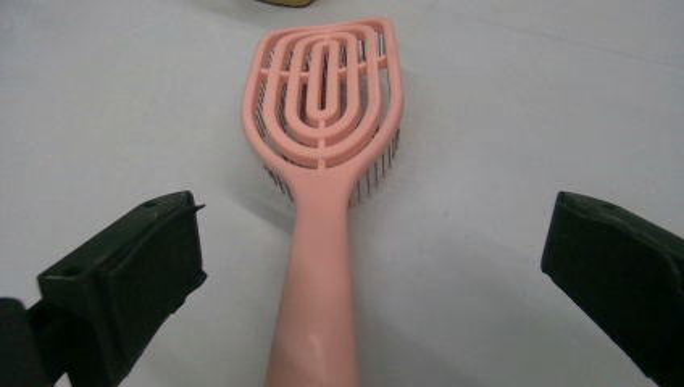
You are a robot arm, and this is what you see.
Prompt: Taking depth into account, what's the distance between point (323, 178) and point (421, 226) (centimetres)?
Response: My estimate is 5.2cm.

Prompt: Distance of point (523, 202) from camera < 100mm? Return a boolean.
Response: false

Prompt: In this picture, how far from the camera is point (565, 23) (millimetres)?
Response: I'd estimate 254mm.

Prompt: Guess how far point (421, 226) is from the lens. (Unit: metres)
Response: Depth: 0.159m.

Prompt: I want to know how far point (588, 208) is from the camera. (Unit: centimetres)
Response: About 7.1cm from the camera.

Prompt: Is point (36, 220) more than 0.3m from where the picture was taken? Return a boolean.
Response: false

